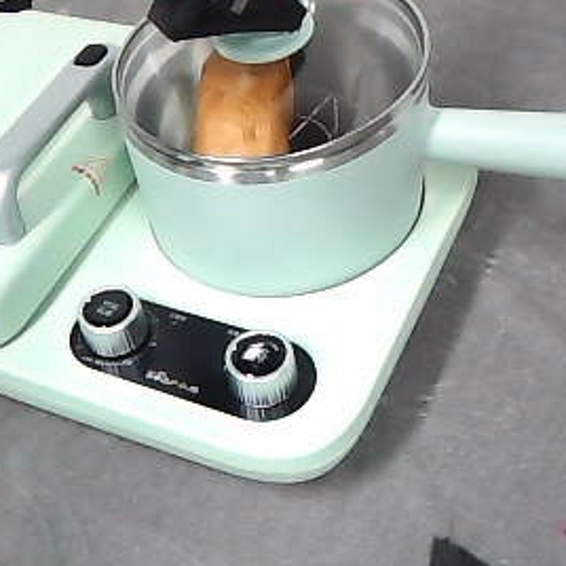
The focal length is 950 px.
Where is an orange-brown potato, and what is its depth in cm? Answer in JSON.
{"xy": [246, 102], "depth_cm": 46.5}
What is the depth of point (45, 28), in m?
0.630
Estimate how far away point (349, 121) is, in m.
0.513
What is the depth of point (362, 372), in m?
0.455
